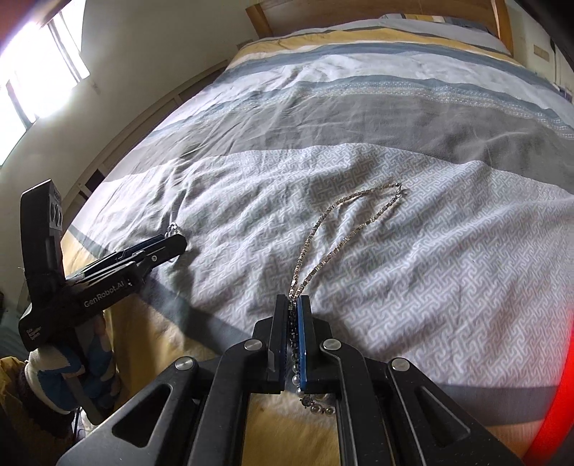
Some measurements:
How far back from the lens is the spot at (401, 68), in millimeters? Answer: About 310 millimeters from the camera.
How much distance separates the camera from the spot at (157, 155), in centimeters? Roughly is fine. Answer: It's roughly 40 centimeters from the lens.
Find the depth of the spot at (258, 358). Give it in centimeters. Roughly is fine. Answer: It's about 7 centimeters away.
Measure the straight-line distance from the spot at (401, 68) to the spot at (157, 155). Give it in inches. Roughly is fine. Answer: It's about 22 inches.
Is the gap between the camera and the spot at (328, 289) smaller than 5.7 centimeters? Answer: No
